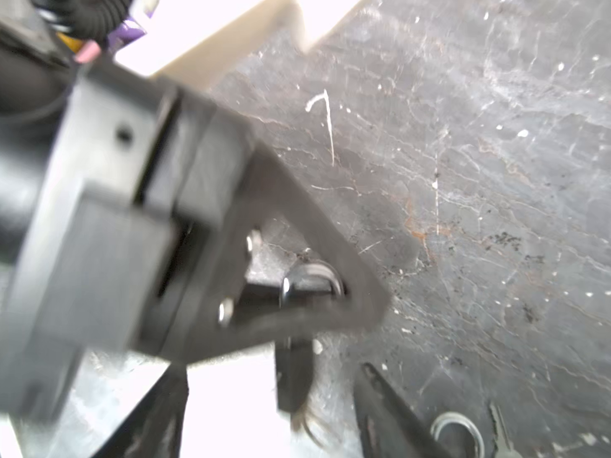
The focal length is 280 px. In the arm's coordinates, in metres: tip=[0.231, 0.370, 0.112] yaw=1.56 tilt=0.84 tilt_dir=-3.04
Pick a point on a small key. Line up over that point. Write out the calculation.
Small key: at (506, 451)
Spot straight below the gripper: (274, 369)
Error right in the image ≈ 0.122 m
Error up in the image ≈ -0.047 m
Image right, in the arm's axes = (cos(yaw), sin(yaw)) = (cos(1.56), sin(1.56)) = (0.011, 1.000)
Image up, in the arm's axes = (-sin(yaw), cos(yaw)) = (-1.000, 0.011)
Move = error right · image right + error up · image up = 0.122 · (0.011, 1.000) + (-0.047) · (-1.000, 0.011) = (0.048, 0.121) m
New position = tip + move = (0.231, 0.370) + (0.048, 0.121) = (0.279, 0.491) m
Distance to move = √(0.048² + 0.121²) = 0.130 m
Lined up already (within 0.02 m)? 0.130 ≥ 0.02, so no
